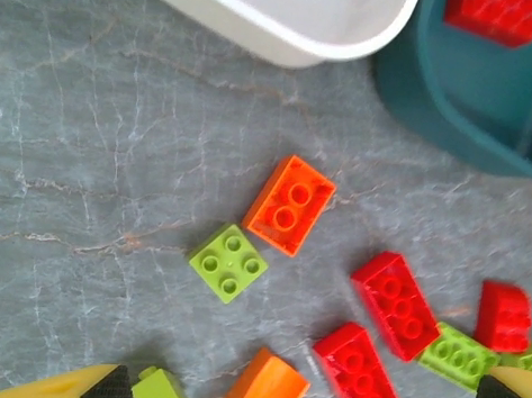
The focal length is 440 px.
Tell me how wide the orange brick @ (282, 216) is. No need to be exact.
I'd say 3 cm.
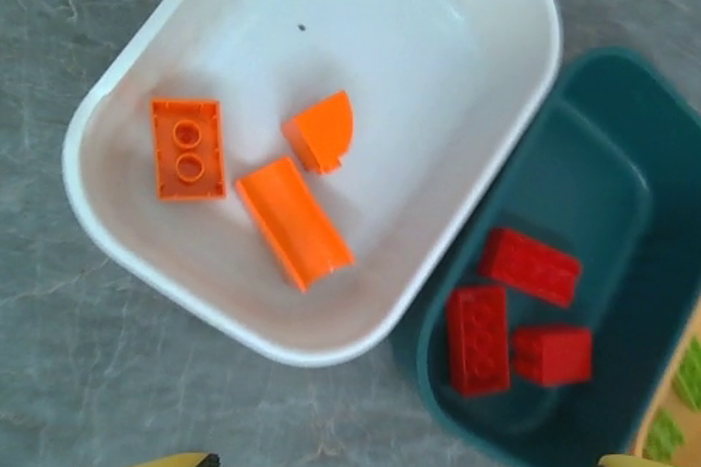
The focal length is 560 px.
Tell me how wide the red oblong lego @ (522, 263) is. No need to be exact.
I'd say 3 cm.
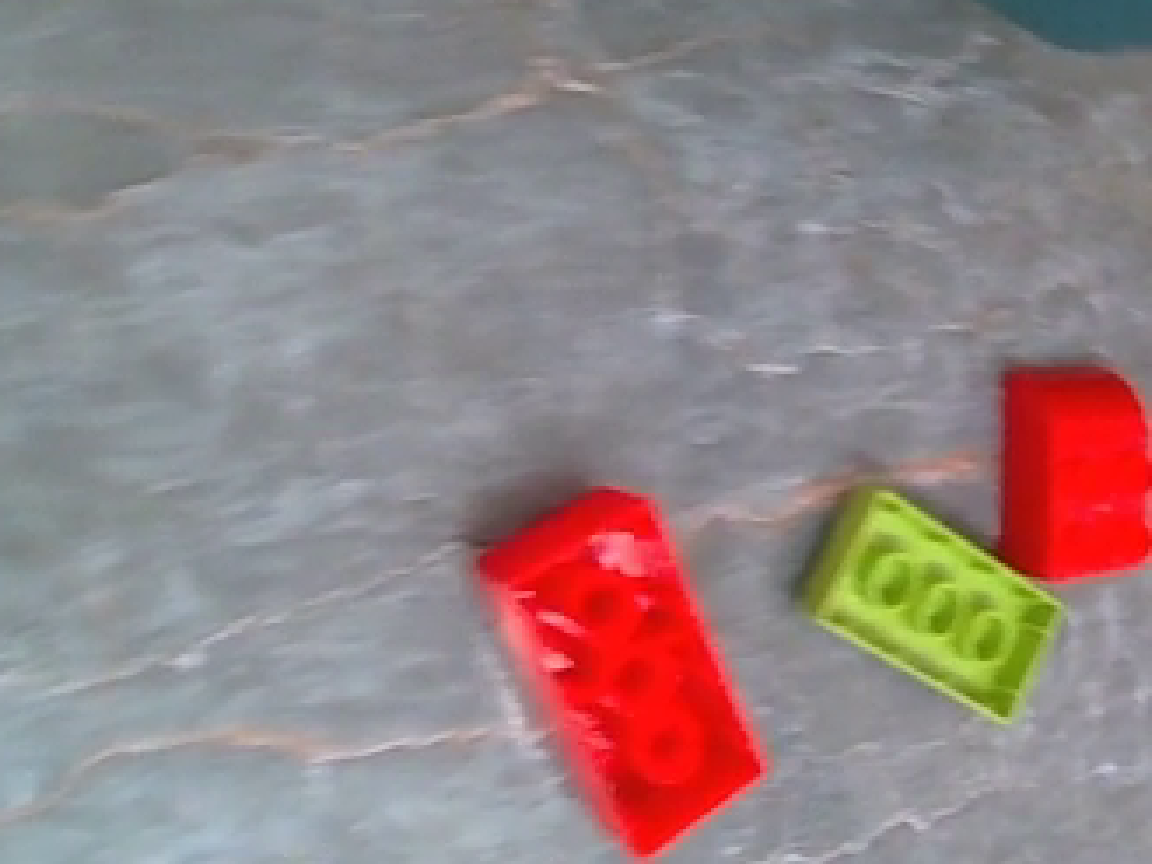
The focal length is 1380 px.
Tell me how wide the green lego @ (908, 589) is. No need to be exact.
I'd say 3 cm.
